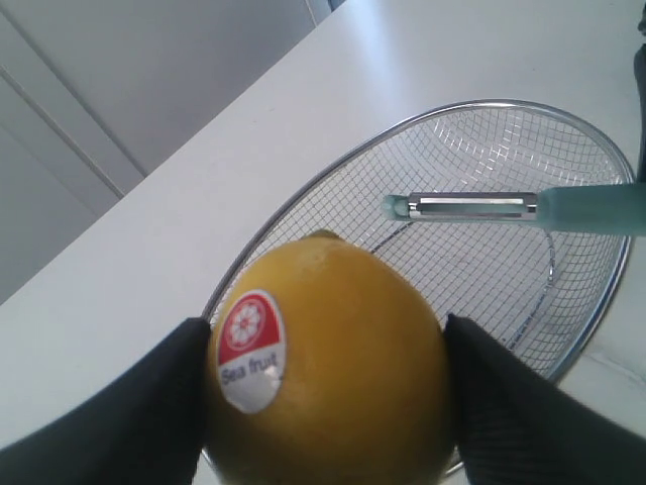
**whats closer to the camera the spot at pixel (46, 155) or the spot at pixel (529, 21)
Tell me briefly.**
The spot at pixel (529, 21) sits closer.

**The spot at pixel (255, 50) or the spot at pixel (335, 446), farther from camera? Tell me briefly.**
The spot at pixel (255, 50) is the farther one.

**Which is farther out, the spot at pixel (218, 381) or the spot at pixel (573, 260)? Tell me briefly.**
I think the spot at pixel (573, 260).

